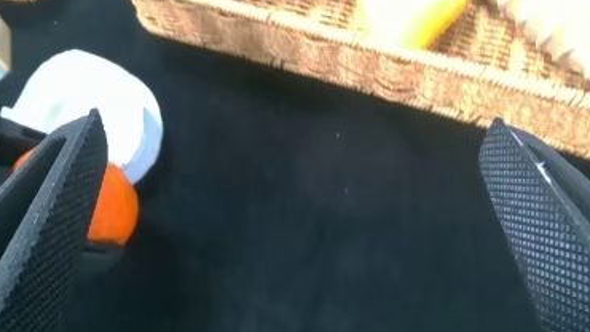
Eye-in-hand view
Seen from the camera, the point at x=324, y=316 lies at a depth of 32.6cm.
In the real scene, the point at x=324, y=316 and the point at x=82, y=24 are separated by 29.8cm, point to point.
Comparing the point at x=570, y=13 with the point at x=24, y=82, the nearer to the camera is the point at x=570, y=13.
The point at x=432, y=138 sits 35.7cm from the camera.
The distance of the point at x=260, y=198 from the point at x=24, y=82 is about 21.8cm.
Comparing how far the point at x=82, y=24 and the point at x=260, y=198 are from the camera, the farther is the point at x=82, y=24.
